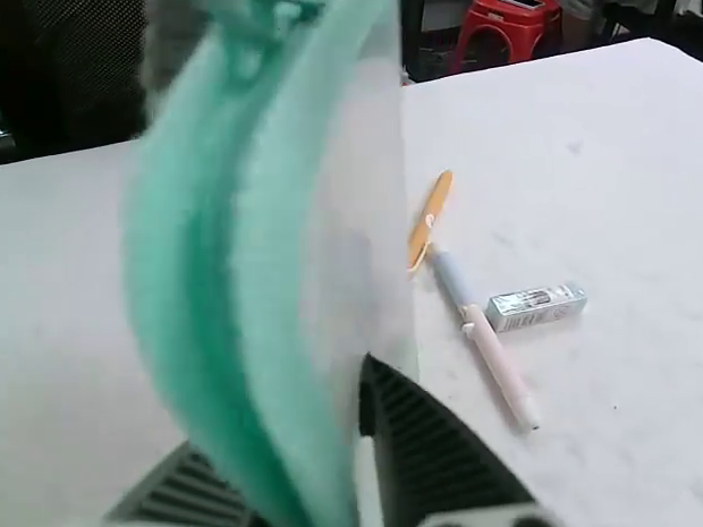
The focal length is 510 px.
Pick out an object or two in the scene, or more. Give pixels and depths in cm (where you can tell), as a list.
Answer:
- pen (472, 321): 30.4 cm
- red stool (517, 19): 177.0 cm
- pouch (286, 219)
- small box (536, 306): 30.5 cm

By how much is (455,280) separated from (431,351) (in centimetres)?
5.6

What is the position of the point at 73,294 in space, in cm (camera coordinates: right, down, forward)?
(-17.2, 1.9, 31.9)

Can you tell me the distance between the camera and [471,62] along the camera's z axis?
6.493 feet

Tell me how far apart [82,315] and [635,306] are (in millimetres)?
340

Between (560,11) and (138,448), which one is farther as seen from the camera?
(560,11)

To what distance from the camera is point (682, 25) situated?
1606 mm

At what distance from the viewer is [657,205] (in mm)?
400

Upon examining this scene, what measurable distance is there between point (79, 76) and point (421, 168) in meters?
0.442

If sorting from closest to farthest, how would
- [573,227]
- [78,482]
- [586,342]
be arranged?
[78,482] → [586,342] → [573,227]

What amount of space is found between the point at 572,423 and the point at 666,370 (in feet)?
0.235

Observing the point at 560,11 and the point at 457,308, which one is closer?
the point at 457,308

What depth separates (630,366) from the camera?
290mm

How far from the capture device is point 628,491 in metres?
0.238

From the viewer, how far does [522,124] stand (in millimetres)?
490

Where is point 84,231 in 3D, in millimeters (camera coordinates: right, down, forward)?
(-186, -22, 358)

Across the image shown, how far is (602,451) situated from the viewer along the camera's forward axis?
0.829ft

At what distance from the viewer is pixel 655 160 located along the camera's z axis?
0.447 m
